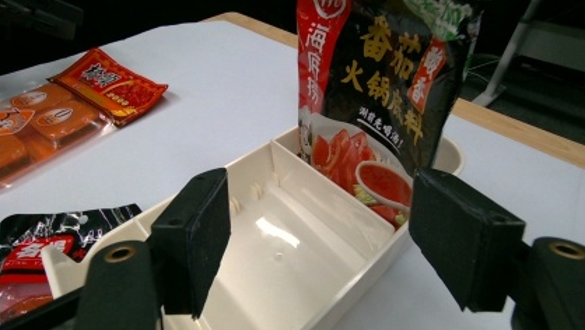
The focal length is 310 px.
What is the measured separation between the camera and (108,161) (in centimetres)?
33.4

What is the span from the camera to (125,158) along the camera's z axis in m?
0.34

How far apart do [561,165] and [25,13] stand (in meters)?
0.64

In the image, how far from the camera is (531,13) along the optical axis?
126.4cm

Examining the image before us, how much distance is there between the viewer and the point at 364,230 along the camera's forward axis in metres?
0.22

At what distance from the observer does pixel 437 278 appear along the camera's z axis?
233mm

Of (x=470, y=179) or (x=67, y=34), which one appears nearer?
(x=470, y=179)

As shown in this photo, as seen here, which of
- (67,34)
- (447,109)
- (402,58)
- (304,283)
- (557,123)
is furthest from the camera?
(557,123)

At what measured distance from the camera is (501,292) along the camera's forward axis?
6.9cm

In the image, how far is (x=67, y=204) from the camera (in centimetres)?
29.2

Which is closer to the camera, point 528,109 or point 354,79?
point 354,79

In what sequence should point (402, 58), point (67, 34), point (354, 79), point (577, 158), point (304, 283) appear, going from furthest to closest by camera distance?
point (67, 34) > point (577, 158) > point (304, 283) > point (354, 79) > point (402, 58)

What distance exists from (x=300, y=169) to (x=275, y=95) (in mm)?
203

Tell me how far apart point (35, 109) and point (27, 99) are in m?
0.03

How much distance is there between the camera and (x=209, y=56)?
0.51 m

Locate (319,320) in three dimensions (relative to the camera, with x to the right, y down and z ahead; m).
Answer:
(0.012, 0.069, 0.134)

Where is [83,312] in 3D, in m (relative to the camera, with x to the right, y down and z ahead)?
(-0.034, 0.024, 0.049)

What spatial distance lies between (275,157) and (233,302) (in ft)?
0.40

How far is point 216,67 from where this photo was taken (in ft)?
1.58

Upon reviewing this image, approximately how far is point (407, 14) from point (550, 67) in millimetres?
2111

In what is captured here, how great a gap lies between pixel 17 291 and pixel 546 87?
2191mm

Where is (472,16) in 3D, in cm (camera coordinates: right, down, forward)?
(6.0, -5.0, 10.1)

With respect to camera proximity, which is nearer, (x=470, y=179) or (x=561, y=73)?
(x=470, y=179)
